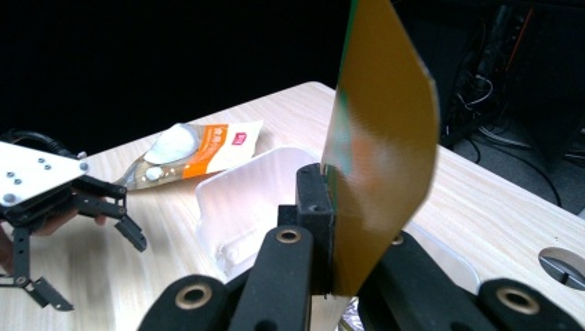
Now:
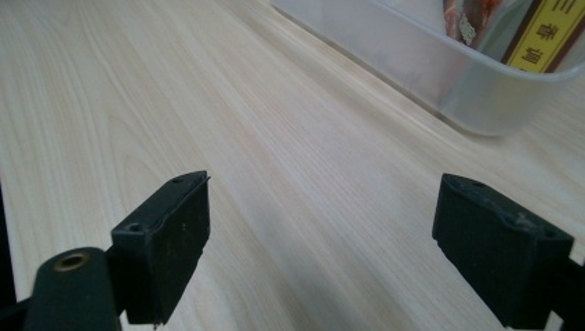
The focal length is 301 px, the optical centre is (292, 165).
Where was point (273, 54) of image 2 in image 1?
hidden
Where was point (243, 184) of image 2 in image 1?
out of view
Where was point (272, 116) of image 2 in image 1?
out of view
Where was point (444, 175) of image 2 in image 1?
on the gripper
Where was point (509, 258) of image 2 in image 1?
on the gripper
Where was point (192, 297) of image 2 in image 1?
out of view
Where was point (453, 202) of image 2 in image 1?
on the gripper
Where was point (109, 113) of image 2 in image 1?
out of view
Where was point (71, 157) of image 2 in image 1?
out of view
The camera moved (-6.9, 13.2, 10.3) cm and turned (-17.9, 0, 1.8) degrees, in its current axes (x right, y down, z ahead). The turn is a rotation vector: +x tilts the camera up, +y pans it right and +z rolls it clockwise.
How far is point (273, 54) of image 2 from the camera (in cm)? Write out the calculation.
In image 1: hidden, so can't triangulate
Estimated depth ≈ 21.9 cm
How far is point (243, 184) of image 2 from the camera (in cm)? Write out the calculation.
In image 1: out of view, so can't triangulate
Estimated depth ≈ 16.2 cm
